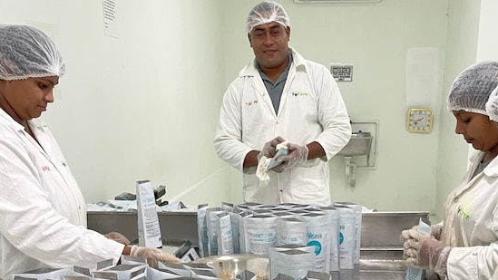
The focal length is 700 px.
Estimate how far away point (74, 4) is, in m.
2.616
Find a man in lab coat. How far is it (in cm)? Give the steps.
Pixel: (280, 117)
Endpoints: (266, 1), (291, 202)
Size in the image = √((291 − 266)² + (202 − 1)²) = 203 px
Physical size ≈ 85.6 cm
Distance = focal length × physical size ÷ size in the image = 700 × 85.6 ÷ 203 = 295.2 cm
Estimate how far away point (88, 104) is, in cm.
274.2
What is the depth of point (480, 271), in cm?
177.8
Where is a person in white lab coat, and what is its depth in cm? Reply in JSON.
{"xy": [12, 179], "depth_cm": 173.0}
